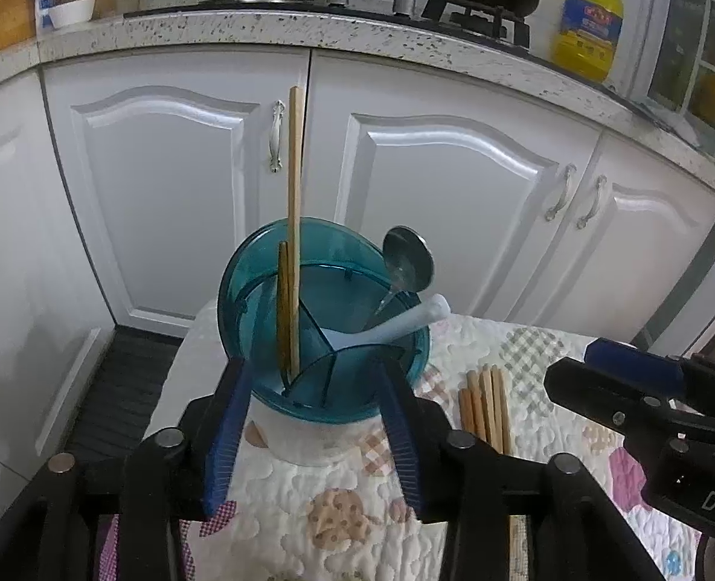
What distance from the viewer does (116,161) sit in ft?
1.604

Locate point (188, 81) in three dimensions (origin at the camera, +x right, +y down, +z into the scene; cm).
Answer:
(-22.1, -28.5, 40.9)

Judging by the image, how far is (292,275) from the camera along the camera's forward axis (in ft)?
0.744

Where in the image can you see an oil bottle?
(586,23)

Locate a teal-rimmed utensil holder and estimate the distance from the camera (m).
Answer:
(325,363), 0.215 m

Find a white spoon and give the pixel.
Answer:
(401, 325)

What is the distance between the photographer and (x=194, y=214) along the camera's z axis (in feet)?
1.866

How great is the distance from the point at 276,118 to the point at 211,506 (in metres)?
0.476

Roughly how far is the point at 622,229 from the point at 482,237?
0.968 ft

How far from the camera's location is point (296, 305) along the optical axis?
23.5cm

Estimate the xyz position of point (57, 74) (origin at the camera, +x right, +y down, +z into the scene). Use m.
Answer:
(-0.455, -0.341, 0.362)

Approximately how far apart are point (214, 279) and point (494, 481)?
686mm

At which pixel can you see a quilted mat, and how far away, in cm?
(317, 538), 21.6 cm

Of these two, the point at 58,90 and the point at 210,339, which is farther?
the point at 58,90

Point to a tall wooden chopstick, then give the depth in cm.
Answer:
(294, 201), 21.3 cm

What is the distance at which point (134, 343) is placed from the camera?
81.3 cm

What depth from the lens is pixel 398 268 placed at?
223 millimetres

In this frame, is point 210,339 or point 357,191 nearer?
point 210,339

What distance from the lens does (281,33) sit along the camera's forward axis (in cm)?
35.5

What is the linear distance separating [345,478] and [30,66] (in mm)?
666

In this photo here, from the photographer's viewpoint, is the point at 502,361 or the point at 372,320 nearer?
the point at 372,320

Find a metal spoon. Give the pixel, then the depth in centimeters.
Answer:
(406, 261), 21.5 centimeters

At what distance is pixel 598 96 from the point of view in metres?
0.383
